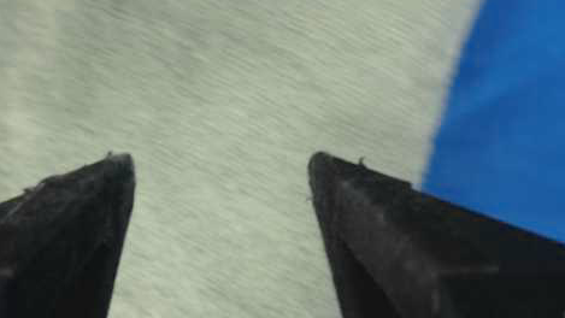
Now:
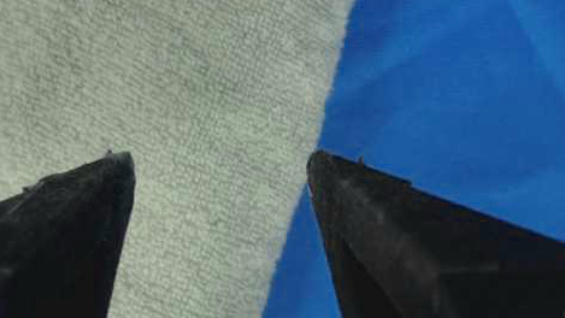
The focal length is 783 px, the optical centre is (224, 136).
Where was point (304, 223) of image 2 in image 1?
hidden
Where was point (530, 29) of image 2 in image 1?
out of view
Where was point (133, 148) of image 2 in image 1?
[252, 178]
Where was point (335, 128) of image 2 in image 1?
[433, 158]
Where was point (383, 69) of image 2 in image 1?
[482, 102]
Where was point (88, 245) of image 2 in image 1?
on the gripper
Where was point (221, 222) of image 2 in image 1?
hidden
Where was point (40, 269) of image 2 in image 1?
on the gripper
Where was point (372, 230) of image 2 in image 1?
on the gripper
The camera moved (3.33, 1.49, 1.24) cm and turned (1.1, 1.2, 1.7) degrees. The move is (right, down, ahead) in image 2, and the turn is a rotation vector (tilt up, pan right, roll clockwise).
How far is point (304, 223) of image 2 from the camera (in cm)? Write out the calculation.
In image 1: hidden, so can't triangulate
Depth ≈ 29.2 cm
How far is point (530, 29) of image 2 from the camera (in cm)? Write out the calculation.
In image 1: out of view, so can't triangulate
Depth ≈ 29.4 cm
